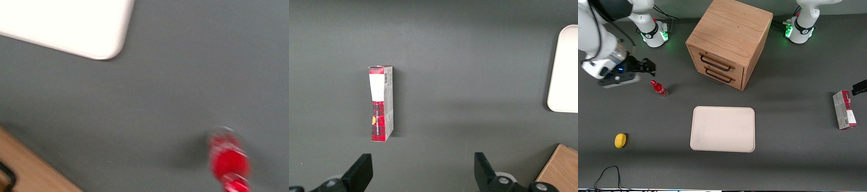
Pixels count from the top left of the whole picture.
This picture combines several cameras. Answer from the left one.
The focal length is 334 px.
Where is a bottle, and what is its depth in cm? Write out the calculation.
Pixel: (228, 164)
Edges: (213, 175), (247, 156)
Size in the image = √((247 − 213)² + (175 − 156)²) = 39 px
Physical size ≈ 5.5 cm
Depth = focal length × physical size ÷ size in the image = 334 × 5.5 ÷ 39 = 47.1 cm
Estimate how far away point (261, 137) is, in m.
0.574
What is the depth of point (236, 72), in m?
0.557
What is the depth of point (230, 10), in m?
0.539
